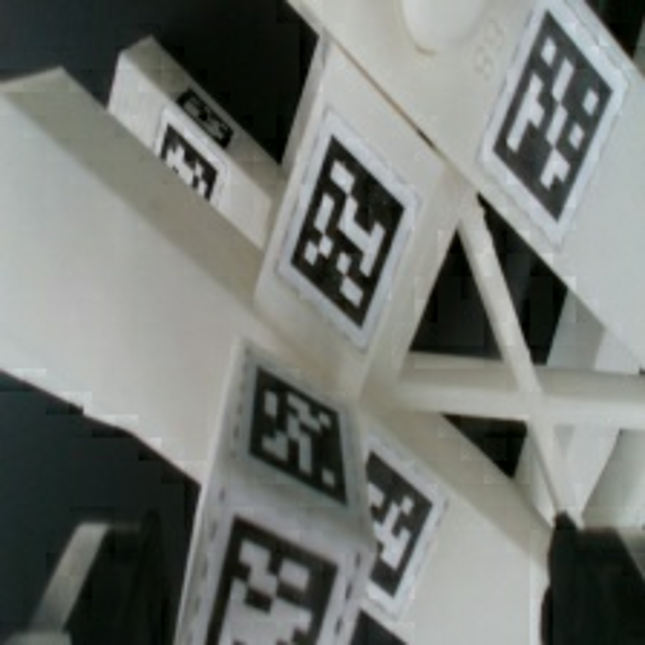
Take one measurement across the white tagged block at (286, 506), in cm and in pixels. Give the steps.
Physical span ≈ 3.1 cm
Endpoints: (203, 493), (368, 520)
Apparent span = √((368 − 203)² + (520 − 493)²) = 167 px
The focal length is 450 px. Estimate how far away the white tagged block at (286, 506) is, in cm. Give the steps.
Distance = focal length × physical span / apparent span = 450 × 3.1 / 167 = 8.4 cm
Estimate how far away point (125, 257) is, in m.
0.105
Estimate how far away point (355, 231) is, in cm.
10.9
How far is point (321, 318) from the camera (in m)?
0.113
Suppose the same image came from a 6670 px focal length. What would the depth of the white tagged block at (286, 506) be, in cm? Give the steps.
Distance = focal length × physical span / apparent span = 6670 × 3.1 / 167 = 123.8 cm
